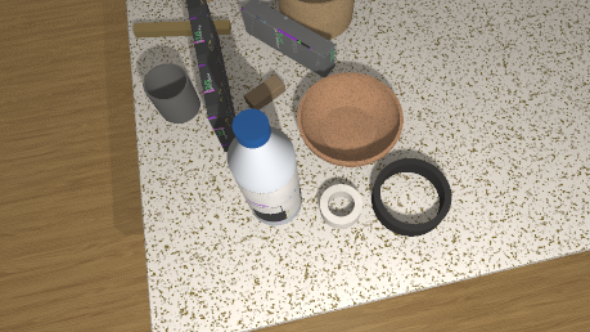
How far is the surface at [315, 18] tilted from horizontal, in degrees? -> 89 degrees
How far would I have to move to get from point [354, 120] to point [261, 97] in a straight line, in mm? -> 125 millimetres
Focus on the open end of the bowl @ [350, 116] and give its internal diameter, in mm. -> 123 millimetres
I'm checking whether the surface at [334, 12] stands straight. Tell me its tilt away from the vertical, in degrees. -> 1 degree
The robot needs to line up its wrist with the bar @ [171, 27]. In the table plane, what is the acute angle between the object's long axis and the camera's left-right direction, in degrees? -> 1 degree
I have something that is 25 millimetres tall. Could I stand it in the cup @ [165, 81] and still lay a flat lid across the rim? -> Yes
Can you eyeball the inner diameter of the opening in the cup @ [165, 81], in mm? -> 50 millimetres
